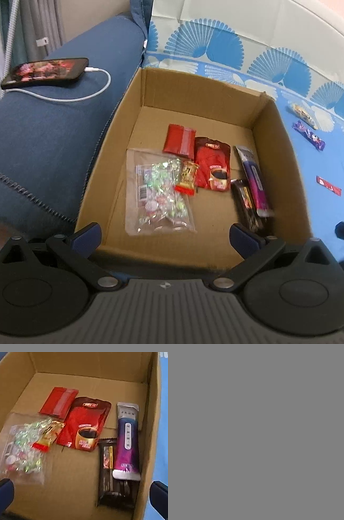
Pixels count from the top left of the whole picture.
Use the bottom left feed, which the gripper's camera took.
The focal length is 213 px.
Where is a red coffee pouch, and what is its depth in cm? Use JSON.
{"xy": [84, 423], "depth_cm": 37.5}
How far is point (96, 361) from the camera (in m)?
0.426
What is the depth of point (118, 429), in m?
0.348
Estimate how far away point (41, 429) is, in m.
0.378
